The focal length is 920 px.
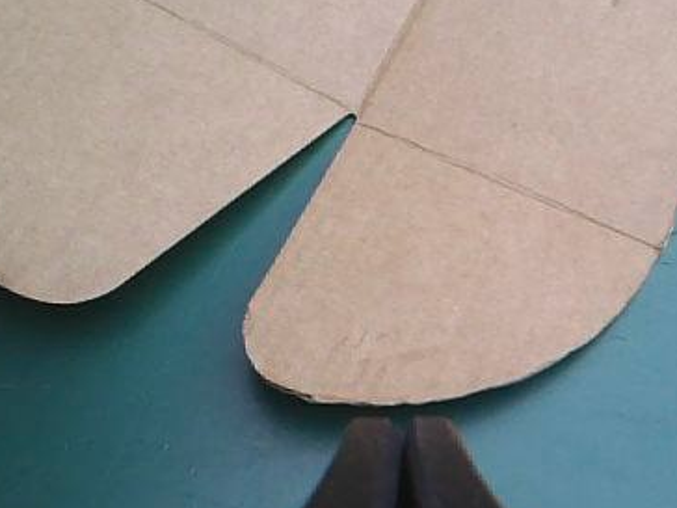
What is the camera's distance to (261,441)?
22.7 centimetres

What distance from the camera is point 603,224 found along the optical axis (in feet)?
0.818

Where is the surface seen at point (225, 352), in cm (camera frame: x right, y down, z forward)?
(-2.9, 2.5, 23.7)

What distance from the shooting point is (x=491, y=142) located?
26.1 centimetres

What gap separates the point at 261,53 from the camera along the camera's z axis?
0.276 m

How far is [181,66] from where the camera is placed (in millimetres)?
273

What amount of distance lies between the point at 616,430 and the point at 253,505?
0.089 m

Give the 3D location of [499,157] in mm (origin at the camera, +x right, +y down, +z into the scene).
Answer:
(46, -28, 259)

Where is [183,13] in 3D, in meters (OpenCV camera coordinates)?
(-0.047, -0.073, 0.281)

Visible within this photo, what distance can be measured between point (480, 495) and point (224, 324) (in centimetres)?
15.0

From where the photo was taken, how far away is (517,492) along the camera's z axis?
215mm

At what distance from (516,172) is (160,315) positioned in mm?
105

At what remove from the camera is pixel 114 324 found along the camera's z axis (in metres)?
0.239

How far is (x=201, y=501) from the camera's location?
0.220 meters

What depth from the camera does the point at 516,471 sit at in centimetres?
21.7

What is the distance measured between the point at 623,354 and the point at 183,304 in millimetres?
115

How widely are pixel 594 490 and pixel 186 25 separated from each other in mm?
175
